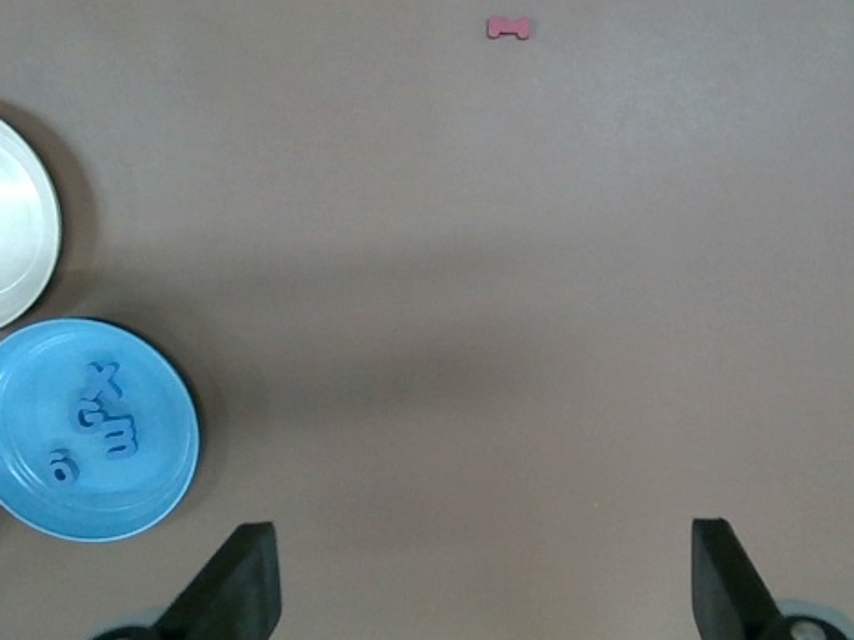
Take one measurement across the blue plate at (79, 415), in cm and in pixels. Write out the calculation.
Real size: about 19.6 cm
Opposite edges: (81, 320), (81, 540)
Size in pixels = 540 - 320 = 220 px
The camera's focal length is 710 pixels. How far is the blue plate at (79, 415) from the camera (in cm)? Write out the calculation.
Distance = focal length * real size / size in pixels = 710 * 19.6 / 220 = 63.3 cm
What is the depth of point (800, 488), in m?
0.61
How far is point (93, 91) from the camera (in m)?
0.57
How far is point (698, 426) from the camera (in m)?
0.61
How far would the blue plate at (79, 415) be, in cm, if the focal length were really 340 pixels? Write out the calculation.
Distance = focal length * real size / size in pixels = 340 * 19.6 / 220 = 30.3 cm
